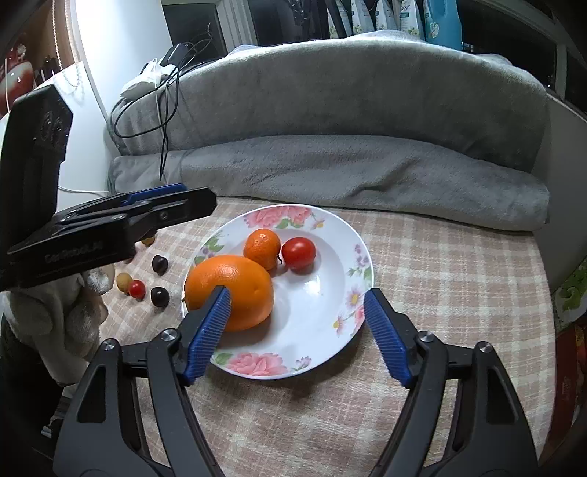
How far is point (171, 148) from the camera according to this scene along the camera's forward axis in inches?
14.83

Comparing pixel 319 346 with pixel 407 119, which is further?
pixel 407 119

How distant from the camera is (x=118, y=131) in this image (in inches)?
14.48

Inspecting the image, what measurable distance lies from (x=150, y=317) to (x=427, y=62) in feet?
1.400

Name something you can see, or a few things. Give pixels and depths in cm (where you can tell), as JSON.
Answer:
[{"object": "white flowered plate", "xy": [323, 305], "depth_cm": 19.2}, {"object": "red tomato", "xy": [299, 253], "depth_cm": 20.9}, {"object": "small tangerine", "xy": [261, 248], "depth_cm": 20.7}, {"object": "fluffy sleeve", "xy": [55, 312]}, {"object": "cherry tomato", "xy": [137, 289], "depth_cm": 22.8}]

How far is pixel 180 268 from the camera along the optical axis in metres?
0.261

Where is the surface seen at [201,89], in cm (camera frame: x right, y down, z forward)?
(-14.0, -21.1, 26.6)

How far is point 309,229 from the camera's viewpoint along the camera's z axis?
0.777ft

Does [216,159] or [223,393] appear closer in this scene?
[223,393]

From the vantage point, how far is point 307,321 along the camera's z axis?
18.5cm

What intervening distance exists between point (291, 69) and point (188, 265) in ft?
0.900

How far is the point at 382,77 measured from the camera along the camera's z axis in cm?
19.4

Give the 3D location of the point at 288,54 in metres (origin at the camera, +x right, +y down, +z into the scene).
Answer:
(-0.008, -0.209, 0.205)

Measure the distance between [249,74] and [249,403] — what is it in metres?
0.357

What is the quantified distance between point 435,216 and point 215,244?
262 mm

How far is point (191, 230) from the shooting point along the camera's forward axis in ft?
1.005

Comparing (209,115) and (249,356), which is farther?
(209,115)

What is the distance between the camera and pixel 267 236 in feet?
0.697
